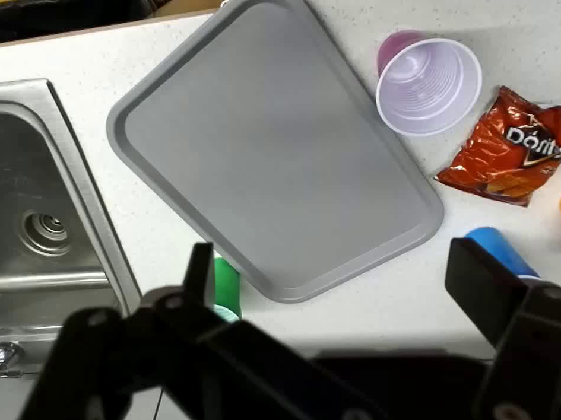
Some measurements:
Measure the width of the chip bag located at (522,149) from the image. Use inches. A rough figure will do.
Something like 4 inches.
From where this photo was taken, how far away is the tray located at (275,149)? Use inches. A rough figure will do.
It's roughly 22 inches from the lens.
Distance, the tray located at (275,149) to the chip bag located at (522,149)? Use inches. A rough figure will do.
It comes to 11 inches.
